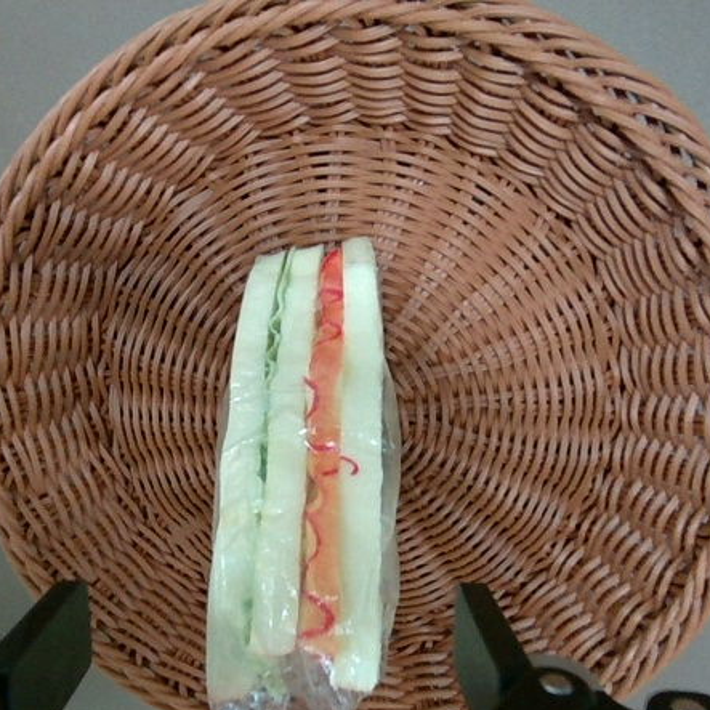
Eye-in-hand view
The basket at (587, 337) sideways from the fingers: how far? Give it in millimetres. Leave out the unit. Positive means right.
115
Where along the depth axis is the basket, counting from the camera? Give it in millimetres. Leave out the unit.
241
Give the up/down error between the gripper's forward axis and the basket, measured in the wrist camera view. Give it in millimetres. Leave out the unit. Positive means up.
60
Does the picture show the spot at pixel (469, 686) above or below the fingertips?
below
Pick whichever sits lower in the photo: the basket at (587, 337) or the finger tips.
the finger tips
